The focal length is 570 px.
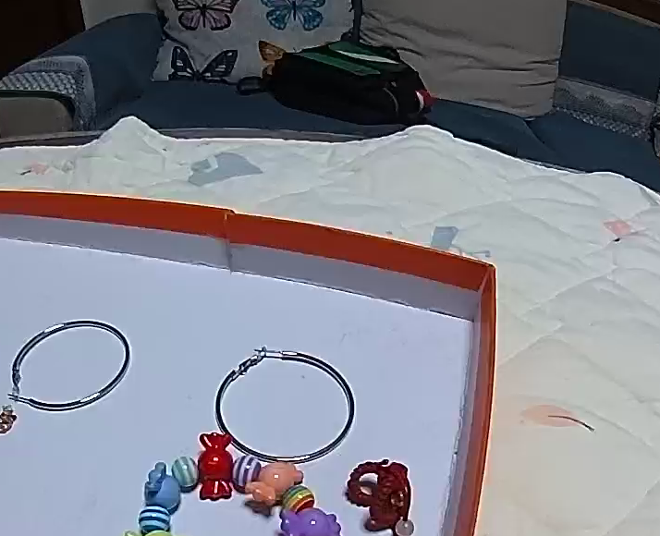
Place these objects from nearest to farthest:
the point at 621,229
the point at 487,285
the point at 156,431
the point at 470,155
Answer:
the point at 156,431, the point at 487,285, the point at 621,229, the point at 470,155

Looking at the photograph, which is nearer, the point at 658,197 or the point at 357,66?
the point at 658,197

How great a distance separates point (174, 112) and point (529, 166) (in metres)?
1.190

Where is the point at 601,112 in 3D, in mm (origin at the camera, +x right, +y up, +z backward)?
(891, 555, -1670)

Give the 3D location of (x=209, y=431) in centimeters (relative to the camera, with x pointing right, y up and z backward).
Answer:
(-4.1, -5.6, -18.6)

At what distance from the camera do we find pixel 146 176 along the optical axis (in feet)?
1.119

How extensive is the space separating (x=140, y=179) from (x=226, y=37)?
55.31 inches

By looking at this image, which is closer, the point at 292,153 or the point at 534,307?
the point at 534,307

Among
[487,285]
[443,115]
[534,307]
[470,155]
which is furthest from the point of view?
[443,115]

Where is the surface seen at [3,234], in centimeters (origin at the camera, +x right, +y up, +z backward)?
(-17.7, 2.8, -27.9)

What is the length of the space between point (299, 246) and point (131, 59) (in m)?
1.481

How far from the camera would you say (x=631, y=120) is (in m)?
1.661

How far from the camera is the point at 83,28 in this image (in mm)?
1889

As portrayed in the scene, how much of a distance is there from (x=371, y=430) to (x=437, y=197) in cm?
17.4

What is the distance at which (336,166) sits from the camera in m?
0.355

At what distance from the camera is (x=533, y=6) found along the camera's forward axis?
1513mm

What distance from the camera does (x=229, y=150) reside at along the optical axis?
1.223ft

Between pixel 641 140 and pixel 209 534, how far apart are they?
1888 millimetres

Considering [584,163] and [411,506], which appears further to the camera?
[584,163]

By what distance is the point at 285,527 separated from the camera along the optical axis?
0.485 feet

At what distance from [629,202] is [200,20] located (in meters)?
1.510

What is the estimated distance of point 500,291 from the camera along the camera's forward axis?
0.852 ft

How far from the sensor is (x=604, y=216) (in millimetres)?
336
